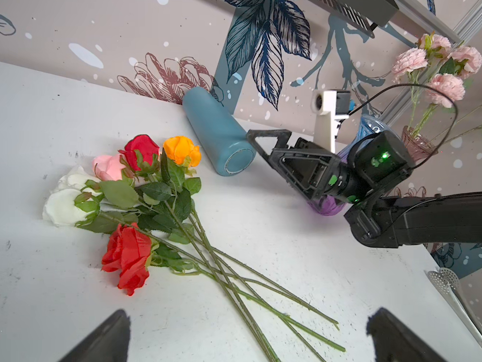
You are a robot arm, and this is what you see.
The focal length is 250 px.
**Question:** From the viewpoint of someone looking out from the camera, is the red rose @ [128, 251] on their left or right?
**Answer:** Left

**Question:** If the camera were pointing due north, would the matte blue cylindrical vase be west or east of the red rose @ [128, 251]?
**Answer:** East

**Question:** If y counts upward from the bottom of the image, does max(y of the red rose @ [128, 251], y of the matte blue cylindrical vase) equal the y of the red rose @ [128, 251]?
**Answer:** No

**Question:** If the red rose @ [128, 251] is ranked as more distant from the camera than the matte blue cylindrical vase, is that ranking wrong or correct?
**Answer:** Wrong

